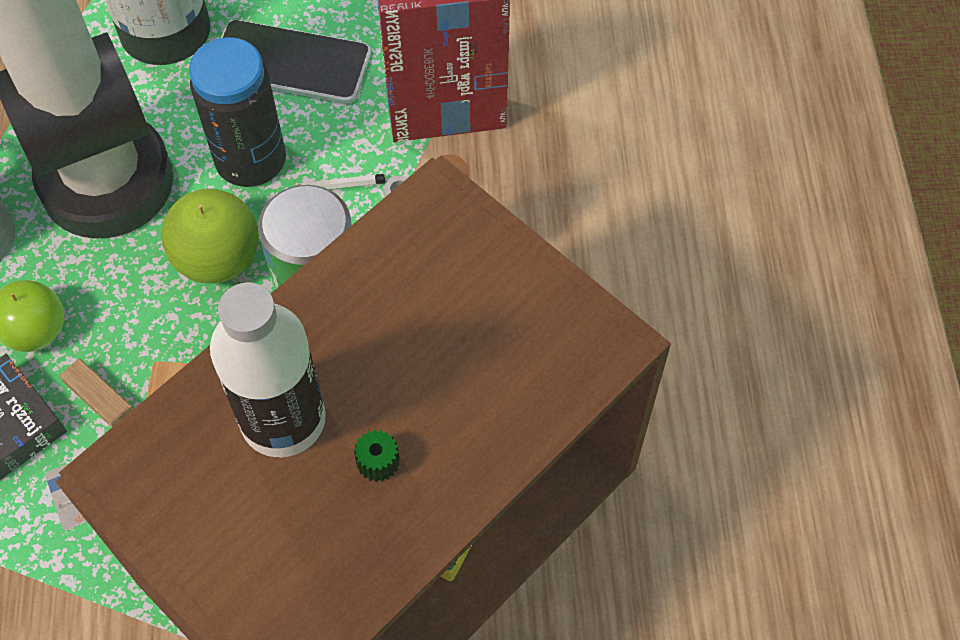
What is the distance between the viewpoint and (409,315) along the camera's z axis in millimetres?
895

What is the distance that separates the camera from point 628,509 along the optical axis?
1073mm

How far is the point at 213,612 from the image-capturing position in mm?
803

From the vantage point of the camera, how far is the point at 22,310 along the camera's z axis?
1094 millimetres

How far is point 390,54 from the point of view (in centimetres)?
112.3

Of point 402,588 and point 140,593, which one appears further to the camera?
point 140,593

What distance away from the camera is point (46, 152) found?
3.529 ft

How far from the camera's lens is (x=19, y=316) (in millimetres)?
1093

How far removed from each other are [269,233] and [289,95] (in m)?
0.243

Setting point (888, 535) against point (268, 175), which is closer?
point (888, 535)

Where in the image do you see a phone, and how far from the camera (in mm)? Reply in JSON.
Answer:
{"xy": [306, 60], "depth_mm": 1269}

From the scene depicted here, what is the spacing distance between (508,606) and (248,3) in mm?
645

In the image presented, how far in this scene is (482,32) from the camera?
1.115m

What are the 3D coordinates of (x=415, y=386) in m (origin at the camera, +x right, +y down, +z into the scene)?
(-0.042, 0.043, 0.871)

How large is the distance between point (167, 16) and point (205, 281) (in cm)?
26.3

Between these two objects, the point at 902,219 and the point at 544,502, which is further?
the point at 902,219

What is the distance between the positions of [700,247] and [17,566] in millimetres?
626

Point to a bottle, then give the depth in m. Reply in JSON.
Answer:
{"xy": [267, 372], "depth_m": 0.750}

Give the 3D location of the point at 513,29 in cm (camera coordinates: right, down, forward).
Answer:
(3.2, -28.0, 129.6)
